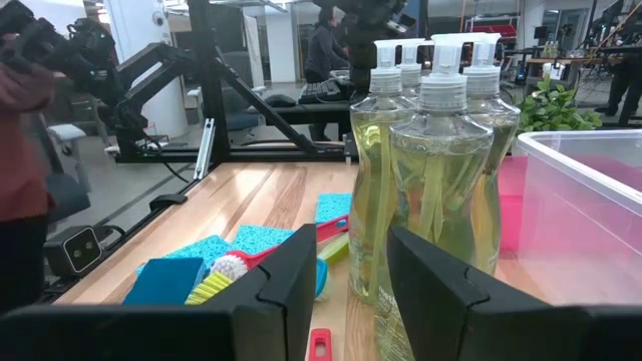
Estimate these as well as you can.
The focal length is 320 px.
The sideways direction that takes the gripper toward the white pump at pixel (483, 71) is right.
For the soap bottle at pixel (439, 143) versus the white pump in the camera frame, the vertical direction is down.
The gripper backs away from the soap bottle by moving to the left.
